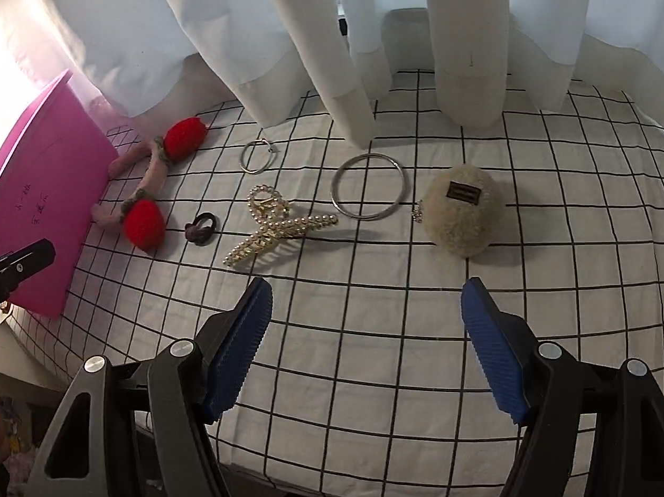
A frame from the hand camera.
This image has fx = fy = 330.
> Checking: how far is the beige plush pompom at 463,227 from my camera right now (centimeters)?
22.9 centimeters.
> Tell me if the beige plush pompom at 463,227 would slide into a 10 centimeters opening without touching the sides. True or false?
True.
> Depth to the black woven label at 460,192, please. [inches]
9.4 inches.
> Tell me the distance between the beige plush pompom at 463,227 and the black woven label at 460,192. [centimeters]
2.8 centimeters.
